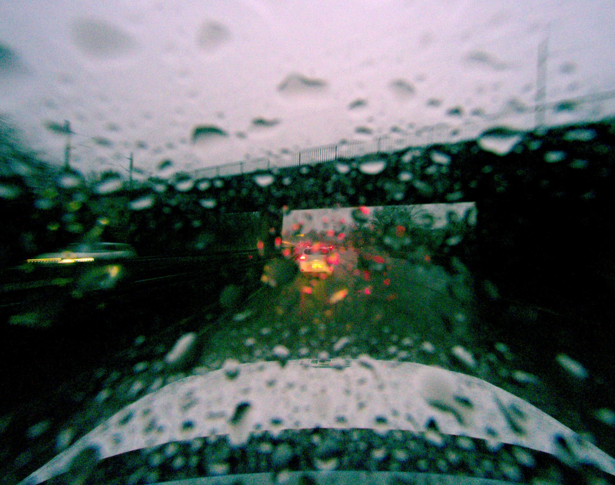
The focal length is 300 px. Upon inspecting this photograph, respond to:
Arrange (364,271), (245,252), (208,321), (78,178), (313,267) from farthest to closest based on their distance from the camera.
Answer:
(78,178)
(245,252)
(364,271)
(313,267)
(208,321)

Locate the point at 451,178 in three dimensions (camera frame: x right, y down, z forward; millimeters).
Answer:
(7136, -3106, 14633)

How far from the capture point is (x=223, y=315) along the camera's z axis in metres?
6.86

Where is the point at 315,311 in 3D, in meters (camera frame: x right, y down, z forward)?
(0.39, 3.06, 13.50)

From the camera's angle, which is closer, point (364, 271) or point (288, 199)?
point (364, 271)

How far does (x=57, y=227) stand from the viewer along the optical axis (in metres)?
26.9

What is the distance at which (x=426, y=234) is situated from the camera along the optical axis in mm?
36976

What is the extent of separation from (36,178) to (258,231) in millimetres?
17904

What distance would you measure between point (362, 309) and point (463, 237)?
897 inches

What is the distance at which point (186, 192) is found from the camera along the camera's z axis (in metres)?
27.5

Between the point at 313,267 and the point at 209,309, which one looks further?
the point at 313,267

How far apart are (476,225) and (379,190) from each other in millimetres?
8328

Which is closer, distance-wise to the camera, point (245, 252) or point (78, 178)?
point (245, 252)

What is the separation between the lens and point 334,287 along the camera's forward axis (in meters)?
13.7

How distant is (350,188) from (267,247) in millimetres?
8782

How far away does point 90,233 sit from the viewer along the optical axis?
91.5 ft

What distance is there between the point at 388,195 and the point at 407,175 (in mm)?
3469

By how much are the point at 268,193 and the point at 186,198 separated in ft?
31.9

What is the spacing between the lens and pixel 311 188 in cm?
1958

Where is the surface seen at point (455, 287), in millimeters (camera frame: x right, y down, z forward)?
(5223, 1579, 10406)

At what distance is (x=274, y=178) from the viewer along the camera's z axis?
21.0 meters

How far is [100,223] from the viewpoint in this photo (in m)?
34.4

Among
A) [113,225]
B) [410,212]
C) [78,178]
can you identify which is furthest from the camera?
[410,212]
